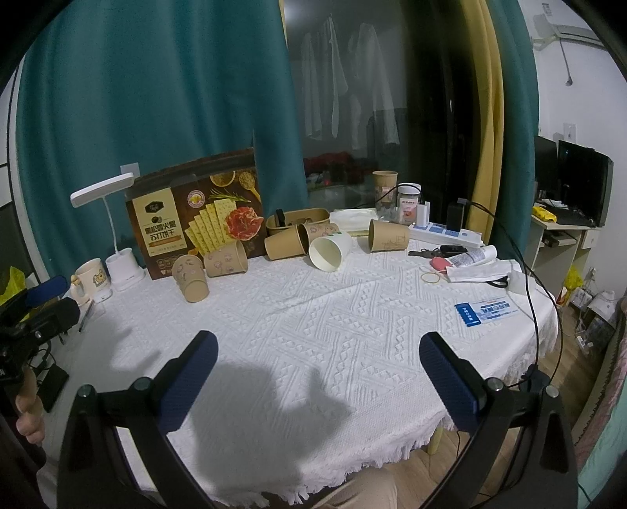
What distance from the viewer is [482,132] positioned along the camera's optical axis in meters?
0.683

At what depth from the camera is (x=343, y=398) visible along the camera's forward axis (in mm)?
249

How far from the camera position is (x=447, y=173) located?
3.165 feet

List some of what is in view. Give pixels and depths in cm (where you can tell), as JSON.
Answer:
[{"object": "white cup", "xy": [329, 251], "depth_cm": 48.6}, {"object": "cable", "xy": [527, 287]}, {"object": "plain brown cup", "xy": [284, 243], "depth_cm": 53.4}, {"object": "blue card", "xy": [486, 311], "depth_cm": 32.8}]

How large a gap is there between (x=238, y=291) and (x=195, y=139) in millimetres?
426

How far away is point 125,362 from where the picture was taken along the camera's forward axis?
0.288 m

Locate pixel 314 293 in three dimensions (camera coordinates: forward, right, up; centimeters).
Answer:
(43.8, -0.3, -5.7)

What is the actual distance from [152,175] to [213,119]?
23.3 centimetres

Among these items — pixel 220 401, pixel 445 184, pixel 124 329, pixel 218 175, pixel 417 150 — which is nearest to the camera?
pixel 220 401

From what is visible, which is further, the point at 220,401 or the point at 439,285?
the point at 439,285

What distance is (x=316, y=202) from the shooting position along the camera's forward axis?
1009mm

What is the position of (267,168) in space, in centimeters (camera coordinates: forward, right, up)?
(59.7, -13.1, 24.9)

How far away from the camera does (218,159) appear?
1.513 feet

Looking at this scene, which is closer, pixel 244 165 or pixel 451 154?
pixel 244 165

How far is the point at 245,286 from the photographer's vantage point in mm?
479

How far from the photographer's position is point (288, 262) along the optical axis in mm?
548

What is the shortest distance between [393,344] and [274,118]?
1.824 ft

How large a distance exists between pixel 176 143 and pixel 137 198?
0.186m
